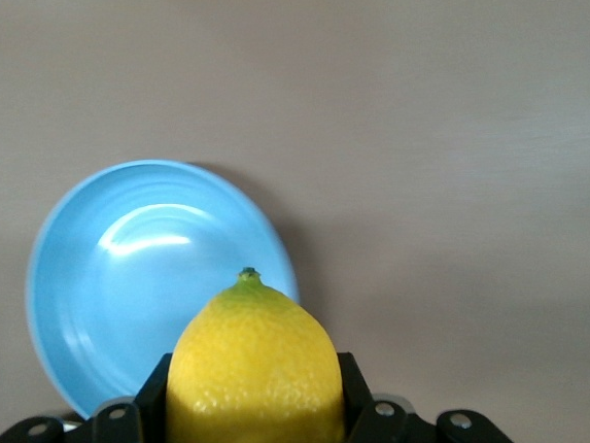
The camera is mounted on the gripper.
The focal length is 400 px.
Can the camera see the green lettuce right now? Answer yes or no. No.
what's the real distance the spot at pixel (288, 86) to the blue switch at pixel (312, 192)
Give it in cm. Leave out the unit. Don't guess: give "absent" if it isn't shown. absent
What distance is the lemon from the camera at (cm)? Leave out the unit. Don't guess: give "absent" if it isn't shown. 10.7
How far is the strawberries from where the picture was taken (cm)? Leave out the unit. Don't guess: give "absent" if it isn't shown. absent
How much distance separates the camera from the blue plate at pixel (150, 272) (cm)? Leave out the unit. Don't guess: give "absent" if it isn't shown. 28.1
Using depth, how far is the spot at pixel (513, 105) from the spot at pixel (300, 282) (cm)? Leave out the unit. 16.9
